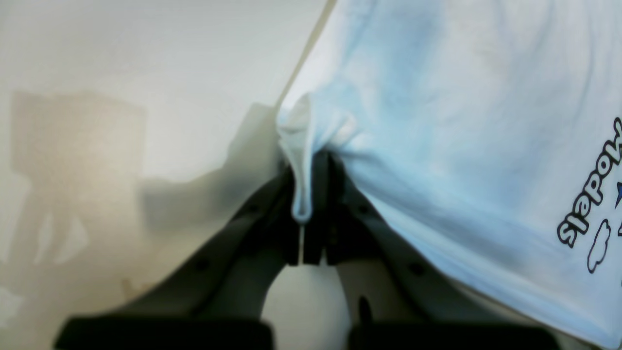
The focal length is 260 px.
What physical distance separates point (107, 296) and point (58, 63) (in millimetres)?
100

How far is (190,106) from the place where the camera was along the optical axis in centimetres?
11.7

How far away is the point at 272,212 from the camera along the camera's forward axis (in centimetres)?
8.6

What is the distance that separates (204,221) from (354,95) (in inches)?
3.66

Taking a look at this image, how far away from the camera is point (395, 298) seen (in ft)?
0.194

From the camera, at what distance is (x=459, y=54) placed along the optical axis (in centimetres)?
13.7

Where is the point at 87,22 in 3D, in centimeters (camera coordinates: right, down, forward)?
(-9.0, -6.1, 10.2)

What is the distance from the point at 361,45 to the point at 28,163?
0.150 metres

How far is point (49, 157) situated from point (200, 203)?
60 mm

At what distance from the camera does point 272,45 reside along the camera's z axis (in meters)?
0.124

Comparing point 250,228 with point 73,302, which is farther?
point 73,302

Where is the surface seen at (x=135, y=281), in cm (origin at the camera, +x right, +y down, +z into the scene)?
(-8.3, 4.7, 12.0)

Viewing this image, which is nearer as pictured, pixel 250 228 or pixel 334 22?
pixel 250 228

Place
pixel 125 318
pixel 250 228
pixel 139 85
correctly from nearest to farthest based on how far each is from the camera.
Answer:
pixel 125 318, pixel 250 228, pixel 139 85

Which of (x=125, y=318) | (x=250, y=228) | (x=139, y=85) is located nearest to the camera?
(x=125, y=318)

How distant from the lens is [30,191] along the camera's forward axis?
104 mm

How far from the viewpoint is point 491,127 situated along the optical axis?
5.65 inches

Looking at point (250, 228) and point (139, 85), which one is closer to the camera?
point (250, 228)

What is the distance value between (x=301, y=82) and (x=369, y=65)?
35 mm

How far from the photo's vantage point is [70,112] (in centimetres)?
10.4

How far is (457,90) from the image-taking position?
0.451 feet

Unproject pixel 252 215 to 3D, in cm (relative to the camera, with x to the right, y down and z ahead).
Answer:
(-2.0, 1.2, 8.3)

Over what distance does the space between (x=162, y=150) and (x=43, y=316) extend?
8.9 centimetres
